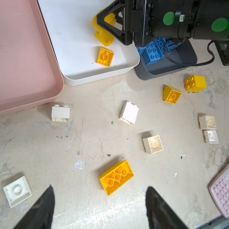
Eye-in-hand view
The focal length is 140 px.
Relative to my gripper, is the white lego at pixel 17,191 on the left or the right?
left

How far is the white lego at pixel 17,191 in front of your fingers, counting only the gripper's forward direction? Give it in millimeters. Leave out the unit.
89

Could you estimate how far the long yellow lego at pixel 117,178 is from the camera? Give it in millimeters. Leave out the unit.
272

Where's the long yellow lego at pixel 117,178 relative to the claw, left or right?
right

